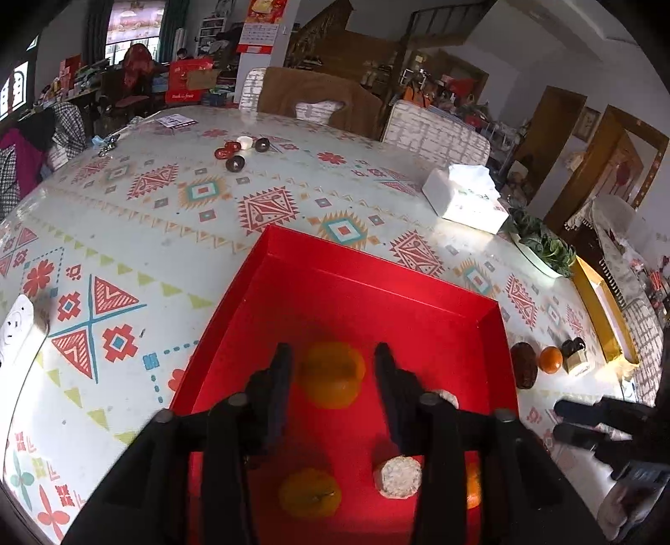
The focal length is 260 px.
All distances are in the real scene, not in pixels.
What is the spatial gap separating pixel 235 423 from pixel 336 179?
368 mm

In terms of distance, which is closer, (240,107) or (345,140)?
(345,140)

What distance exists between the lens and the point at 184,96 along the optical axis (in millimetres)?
1643

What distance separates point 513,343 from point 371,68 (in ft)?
12.565

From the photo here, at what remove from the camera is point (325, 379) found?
0.490ft

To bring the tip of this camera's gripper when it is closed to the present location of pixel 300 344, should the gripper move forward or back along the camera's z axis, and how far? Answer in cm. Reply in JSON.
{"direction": "forward", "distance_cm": 5.1}

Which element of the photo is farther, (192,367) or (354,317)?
(354,317)

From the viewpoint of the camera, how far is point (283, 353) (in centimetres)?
11.0

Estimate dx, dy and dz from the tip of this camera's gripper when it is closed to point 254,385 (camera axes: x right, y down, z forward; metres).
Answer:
(-0.029, 0.003, -0.043)

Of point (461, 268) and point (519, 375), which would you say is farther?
point (461, 268)

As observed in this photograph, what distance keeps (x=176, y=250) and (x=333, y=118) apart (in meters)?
0.723

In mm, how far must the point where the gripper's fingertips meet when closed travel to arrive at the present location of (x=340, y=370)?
27

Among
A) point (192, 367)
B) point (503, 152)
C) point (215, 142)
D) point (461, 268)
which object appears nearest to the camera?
point (192, 367)

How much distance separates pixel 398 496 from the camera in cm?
11.0

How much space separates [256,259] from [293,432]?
0.440 ft

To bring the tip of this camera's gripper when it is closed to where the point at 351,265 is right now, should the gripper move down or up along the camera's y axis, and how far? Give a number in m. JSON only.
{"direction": "up", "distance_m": 0.050}

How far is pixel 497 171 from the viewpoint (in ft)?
10.088

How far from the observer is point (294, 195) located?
1.024ft

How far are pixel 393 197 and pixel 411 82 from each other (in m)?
2.518

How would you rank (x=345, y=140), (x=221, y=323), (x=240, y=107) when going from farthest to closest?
(x=240, y=107) → (x=345, y=140) → (x=221, y=323)

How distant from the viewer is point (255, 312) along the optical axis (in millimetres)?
188

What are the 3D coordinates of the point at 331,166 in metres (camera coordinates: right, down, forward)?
(-0.004, -0.196, 0.403)

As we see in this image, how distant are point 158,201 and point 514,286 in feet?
1.646

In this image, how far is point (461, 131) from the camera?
2.359 ft

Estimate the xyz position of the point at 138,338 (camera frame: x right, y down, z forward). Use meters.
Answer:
(-0.146, 0.041, 0.148)

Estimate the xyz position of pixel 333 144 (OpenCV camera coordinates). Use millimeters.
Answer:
(-2, -289, 484)

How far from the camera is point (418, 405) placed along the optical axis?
75 mm
